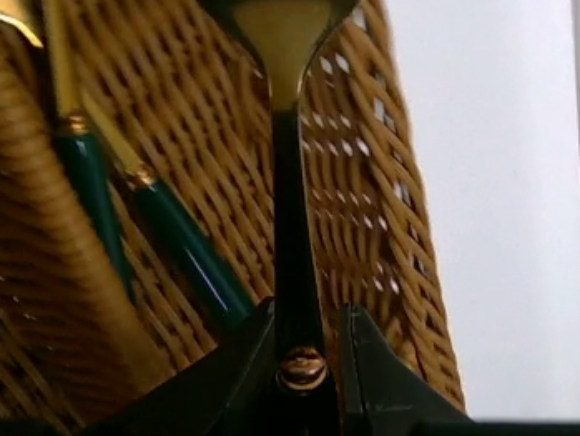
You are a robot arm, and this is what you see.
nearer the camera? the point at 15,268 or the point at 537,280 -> point at 15,268
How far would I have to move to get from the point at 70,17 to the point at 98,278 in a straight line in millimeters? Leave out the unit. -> 77
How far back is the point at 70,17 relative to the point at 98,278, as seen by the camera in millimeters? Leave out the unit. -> 43
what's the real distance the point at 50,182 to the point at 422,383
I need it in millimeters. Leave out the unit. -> 70
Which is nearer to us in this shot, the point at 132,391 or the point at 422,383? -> point at 422,383
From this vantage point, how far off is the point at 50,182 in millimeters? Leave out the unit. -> 115
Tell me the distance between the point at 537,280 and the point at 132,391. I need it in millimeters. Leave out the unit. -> 384
